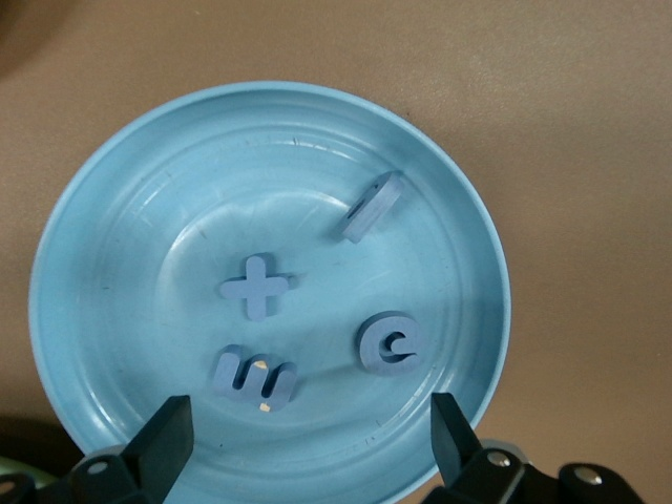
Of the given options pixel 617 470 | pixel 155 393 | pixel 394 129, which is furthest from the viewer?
pixel 617 470

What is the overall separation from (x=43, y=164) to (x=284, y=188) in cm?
11.0

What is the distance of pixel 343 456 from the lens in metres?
0.20

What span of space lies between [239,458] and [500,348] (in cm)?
13.3

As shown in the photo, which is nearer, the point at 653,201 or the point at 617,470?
the point at 653,201

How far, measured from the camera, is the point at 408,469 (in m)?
0.19

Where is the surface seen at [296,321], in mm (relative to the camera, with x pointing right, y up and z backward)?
(-19, -31, -187)

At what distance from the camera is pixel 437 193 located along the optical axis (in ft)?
0.58

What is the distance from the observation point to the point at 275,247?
0.597 feet

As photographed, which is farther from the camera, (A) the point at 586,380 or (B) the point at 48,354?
(A) the point at 586,380

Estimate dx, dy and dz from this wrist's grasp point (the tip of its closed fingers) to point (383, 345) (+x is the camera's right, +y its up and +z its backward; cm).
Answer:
(3.2, 1.6, -2.7)

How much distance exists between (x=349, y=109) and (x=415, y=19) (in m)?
0.06

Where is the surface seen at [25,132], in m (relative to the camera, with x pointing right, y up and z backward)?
(-0.139, 0.054, -0.179)

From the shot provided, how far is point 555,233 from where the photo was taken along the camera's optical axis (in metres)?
0.19

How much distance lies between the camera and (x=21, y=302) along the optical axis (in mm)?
192

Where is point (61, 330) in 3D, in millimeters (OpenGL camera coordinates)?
(-118, -33, -172)

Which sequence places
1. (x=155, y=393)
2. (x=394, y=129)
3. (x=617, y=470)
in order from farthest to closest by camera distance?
1. (x=617, y=470)
2. (x=155, y=393)
3. (x=394, y=129)

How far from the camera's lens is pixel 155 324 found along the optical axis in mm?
183

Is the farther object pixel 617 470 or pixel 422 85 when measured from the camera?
pixel 617 470

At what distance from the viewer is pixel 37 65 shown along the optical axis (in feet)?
0.57

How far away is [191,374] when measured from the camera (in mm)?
189

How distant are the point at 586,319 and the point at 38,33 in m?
0.28

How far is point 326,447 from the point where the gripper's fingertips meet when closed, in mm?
49

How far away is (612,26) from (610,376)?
0.16 m

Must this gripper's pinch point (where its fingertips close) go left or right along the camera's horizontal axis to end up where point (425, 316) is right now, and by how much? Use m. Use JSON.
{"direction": "right", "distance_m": 0.051}

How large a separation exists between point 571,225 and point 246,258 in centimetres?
15.1

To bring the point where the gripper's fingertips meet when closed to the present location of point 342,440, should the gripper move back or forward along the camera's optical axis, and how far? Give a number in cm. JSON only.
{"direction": "forward", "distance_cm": 3.4}
